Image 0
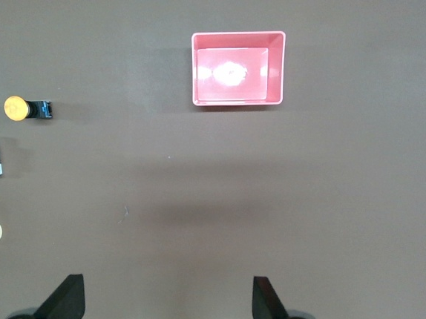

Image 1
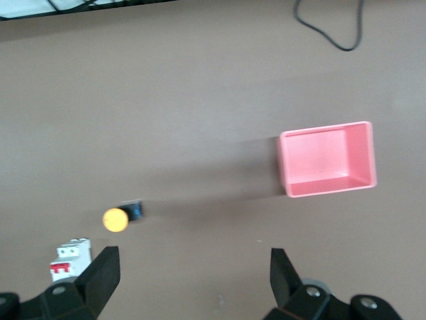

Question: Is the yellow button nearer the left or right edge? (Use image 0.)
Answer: left

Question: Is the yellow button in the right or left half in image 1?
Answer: left

